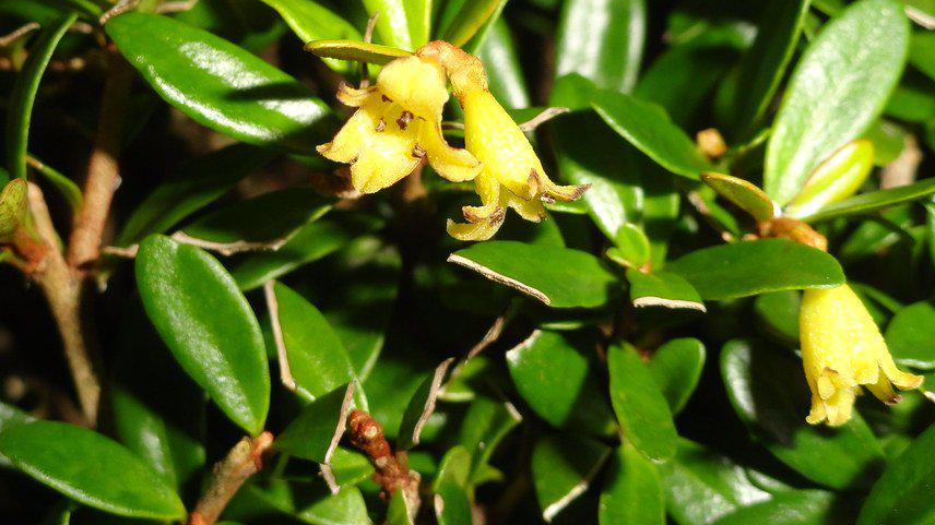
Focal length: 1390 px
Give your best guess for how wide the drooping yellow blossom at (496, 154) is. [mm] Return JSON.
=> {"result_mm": 9}
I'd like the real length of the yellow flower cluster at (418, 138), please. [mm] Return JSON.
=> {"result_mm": 21}
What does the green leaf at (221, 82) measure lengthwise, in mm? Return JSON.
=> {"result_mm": 21}
